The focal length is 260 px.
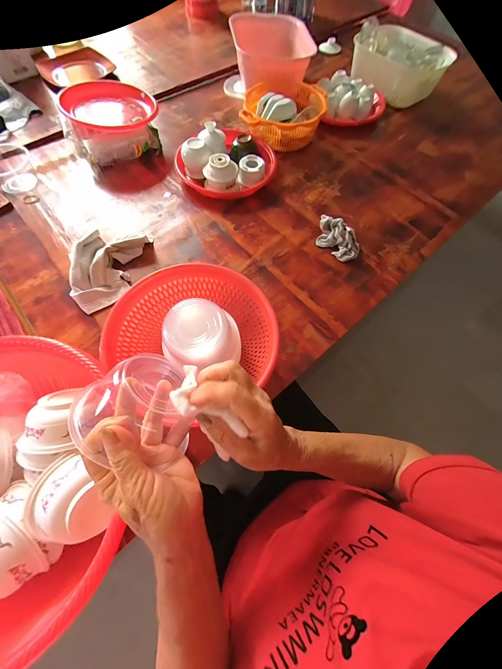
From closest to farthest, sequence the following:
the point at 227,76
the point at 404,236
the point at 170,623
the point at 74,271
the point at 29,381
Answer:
the point at 170,623 < the point at 29,381 < the point at 74,271 < the point at 404,236 < the point at 227,76

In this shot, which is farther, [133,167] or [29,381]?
[133,167]

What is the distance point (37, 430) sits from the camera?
316 millimetres

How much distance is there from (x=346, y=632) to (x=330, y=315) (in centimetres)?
42.5

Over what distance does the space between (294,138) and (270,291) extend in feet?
1.484

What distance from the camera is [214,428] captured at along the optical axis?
8.92 inches

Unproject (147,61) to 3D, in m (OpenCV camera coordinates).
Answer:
(-0.361, -0.948, 0.890)

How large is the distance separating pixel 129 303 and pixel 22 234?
15.55 inches

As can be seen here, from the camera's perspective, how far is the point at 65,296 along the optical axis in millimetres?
510

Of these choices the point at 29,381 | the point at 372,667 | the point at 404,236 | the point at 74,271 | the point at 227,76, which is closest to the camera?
the point at 372,667

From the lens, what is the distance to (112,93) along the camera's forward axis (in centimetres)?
65.7

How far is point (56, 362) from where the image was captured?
1.126 feet

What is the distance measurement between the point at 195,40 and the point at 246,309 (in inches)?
45.44

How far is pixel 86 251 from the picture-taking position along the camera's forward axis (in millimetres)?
514

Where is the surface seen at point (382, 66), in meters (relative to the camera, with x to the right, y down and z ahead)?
(0.386, -0.784, 0.749)

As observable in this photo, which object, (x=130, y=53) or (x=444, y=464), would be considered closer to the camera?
(x=444, y=464)

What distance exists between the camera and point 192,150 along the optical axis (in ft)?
2.000

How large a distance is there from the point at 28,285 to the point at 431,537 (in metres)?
0.723

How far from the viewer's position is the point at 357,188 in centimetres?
63.0

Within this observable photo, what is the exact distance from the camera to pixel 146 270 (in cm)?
54.2

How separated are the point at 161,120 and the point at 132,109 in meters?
0.096

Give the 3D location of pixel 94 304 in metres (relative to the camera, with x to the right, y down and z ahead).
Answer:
(-0.304, -0.058, 0.496)
